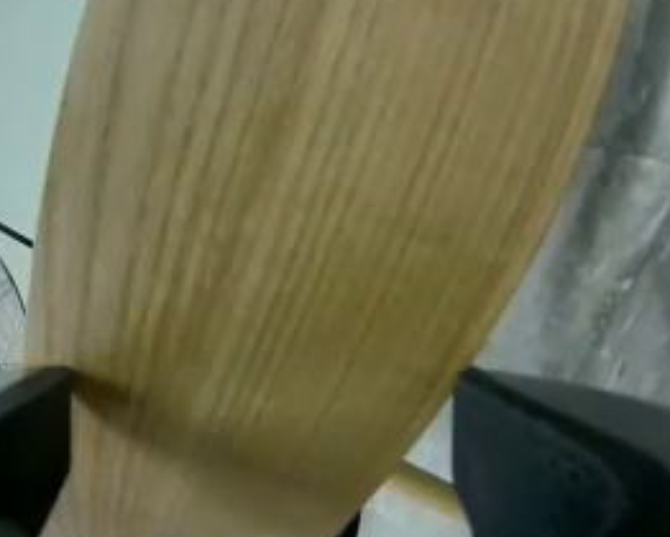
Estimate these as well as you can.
How much distance separates the camera from point (108, 239)? Use centimetres.
Answer: The depth is 8.9 cm.
How far away does point (93, 320) sit from the point where this was shot? Use centimetres.
Answer: Looks like 9.7 cm.
What's the depth of point (8, 6) in this frame? Use centimetres.
Answer: It's roughly 92.2 cm from the lens.
camera to point (106, 8) distance pls
Use centimetres.
Answer: 6.7 cm from the camera.
Depth reading at point (6, 88)? Use centimetres.
Answer: Approximately 105.3 cm.
Point (16, 37) vs point (221, 1): how much deeper into the scene is the first? Use centimetres.
Answer: Looks like 90.5 cm.
Straight-line distance, point (16, 37) to point (108, 239)? Use centimetres.
Answer: 167.6 cm or so.
